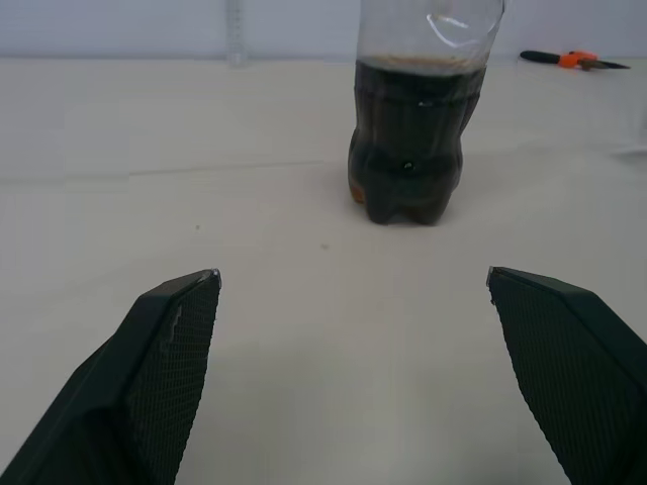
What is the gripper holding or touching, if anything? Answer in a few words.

Nothing, it's empty

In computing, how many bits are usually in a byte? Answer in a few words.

Eight bits

Which is nearer to us in this shot, the point at (469, 67) or the point at (187, 418)?

point at (187, 418)

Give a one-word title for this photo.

Tabletop

Tell me the distance between the point at (545, 314) and the dark drink near (407, 152). Measure in mm. Digits only.

136

Can you tell how far the point at (547, 301) is from the camera in mm? Digits only.

78

Is it the point at (572, 316) or the dark drink near (407, 152) that's closer to the camera?

point at (572, 316)

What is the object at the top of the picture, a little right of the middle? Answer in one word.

Bottle

